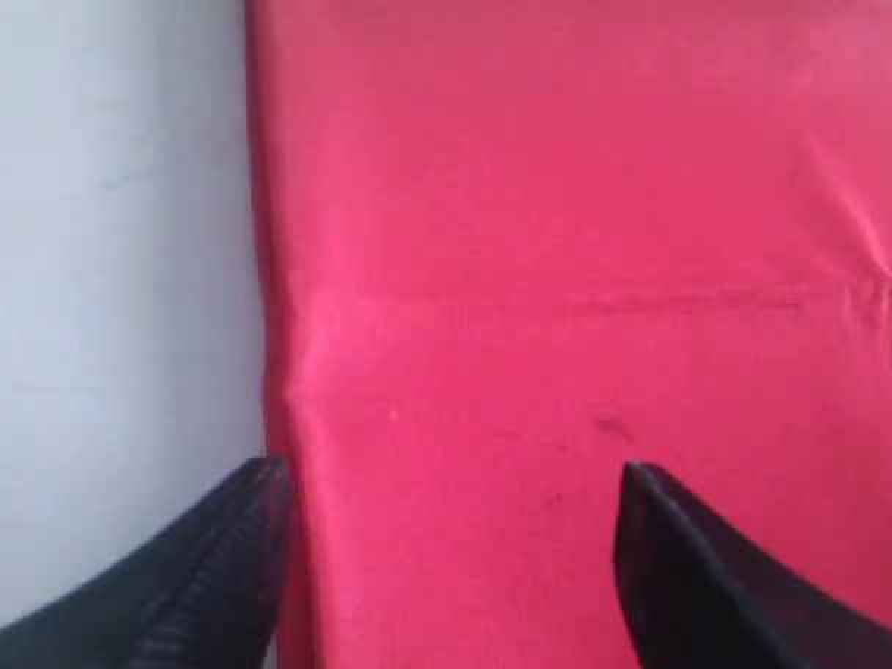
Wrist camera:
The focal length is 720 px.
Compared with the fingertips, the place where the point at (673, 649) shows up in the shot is lower.
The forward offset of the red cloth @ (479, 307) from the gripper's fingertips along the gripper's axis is 95 millimeters.
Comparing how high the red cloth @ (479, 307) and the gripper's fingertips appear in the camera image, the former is higher.
